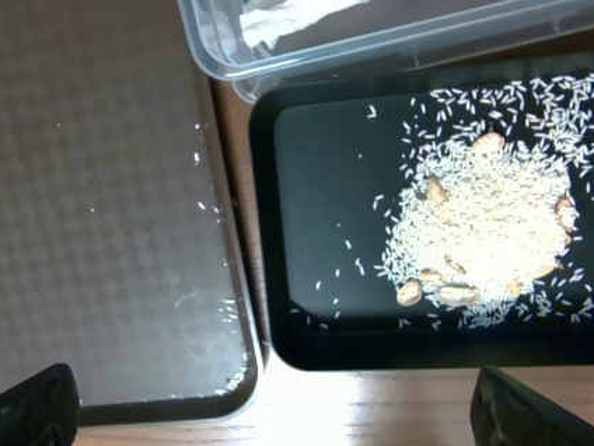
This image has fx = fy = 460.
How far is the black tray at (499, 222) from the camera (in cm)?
30.8
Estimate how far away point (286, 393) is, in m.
0.359
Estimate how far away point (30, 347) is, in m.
0.383
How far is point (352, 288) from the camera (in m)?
0.332
